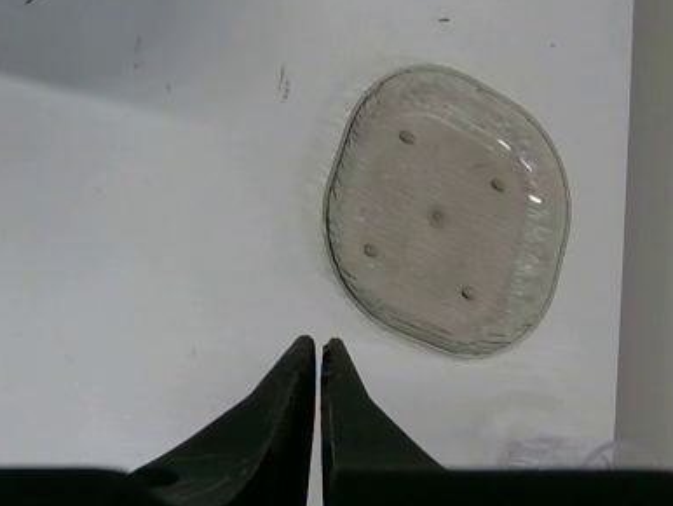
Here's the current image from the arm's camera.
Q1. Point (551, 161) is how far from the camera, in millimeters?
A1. The camera is 404 mm from point (551, 161).

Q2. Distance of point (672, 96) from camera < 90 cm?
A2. yes

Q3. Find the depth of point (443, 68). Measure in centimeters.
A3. Somewhere near 37.9 cm.

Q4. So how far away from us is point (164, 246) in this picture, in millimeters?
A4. Depth: 307 mm.

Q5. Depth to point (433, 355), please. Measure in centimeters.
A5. I'd say 35.8 cm.

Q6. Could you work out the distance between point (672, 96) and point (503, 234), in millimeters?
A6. It comes to 163 mm.

